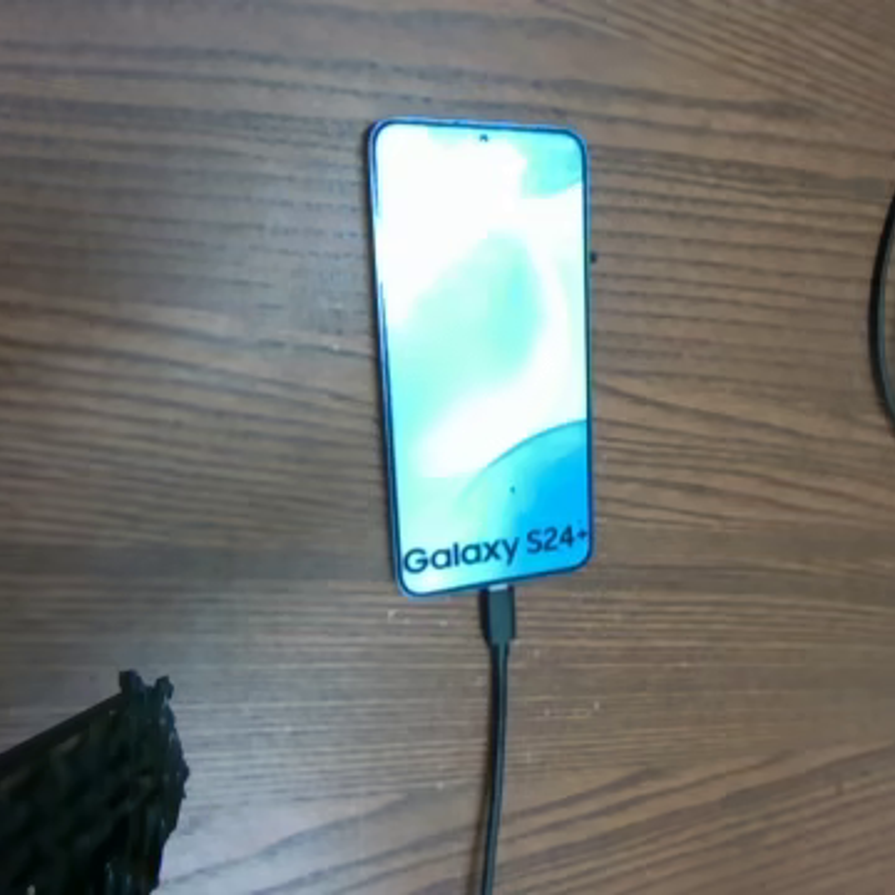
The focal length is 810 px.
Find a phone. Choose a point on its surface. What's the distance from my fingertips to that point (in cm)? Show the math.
Where the fingertips would meet: pixel (560, 735), depth ≈ 9.5 cm
Phone: pixel (481, 185), depth ≈ 26.5 cm
Ahead = object depth - fingertip depth = 26.5 - 9.5 = 17.0 cm
Right of the fingertips ≈ -2.8 cm
Down from the fingertips ≈ -12.1 cm
Distance = √(ahead² + right² + down²) = √(17.0² + (-2.8)² + (-12.1)²) = 21.1 cm
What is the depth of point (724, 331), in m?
0.33
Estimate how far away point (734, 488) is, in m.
0.34
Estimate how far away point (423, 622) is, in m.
0.29
